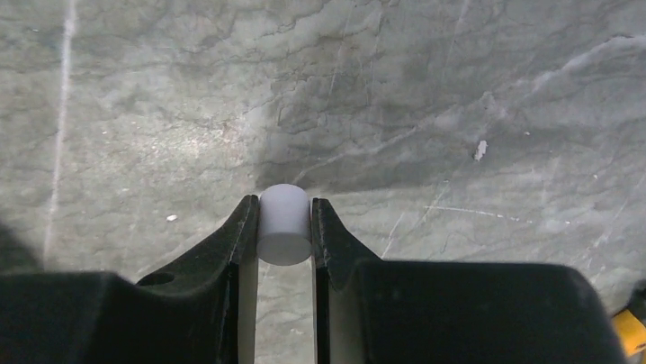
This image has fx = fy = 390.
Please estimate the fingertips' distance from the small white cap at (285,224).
2.0 centimeters.

